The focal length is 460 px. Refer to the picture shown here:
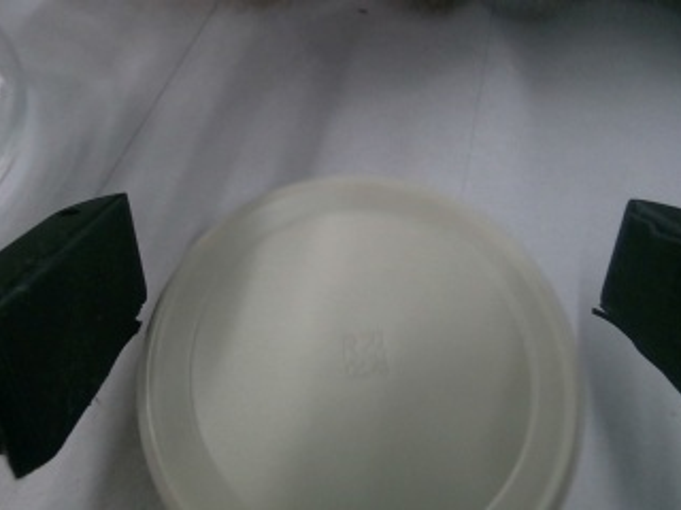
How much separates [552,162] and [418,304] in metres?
0.07

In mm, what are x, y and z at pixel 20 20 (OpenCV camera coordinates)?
(-103, -76, 148)

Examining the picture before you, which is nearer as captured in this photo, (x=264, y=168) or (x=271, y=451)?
(x=271, y=451)

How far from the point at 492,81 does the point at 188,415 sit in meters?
0.14

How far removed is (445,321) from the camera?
112mm

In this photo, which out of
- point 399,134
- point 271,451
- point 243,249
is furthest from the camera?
point 399,134

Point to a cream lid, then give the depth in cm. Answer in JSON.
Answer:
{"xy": [356, 351], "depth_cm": 10.7}

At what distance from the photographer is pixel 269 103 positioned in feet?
0.46

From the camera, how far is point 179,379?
3.96 inches

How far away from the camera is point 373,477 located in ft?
0.31

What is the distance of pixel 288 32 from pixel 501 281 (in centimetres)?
10.7

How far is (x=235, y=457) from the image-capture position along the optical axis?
0.10 m

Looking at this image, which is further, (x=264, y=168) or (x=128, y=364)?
(x=264, y=168)

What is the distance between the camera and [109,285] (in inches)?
2.80

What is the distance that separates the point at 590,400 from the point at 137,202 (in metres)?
0.12

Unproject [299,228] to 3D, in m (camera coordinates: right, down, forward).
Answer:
(-0.011, -0.007, 0.120)

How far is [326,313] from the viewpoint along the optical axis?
111 millimetres

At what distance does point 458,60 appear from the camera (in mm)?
155
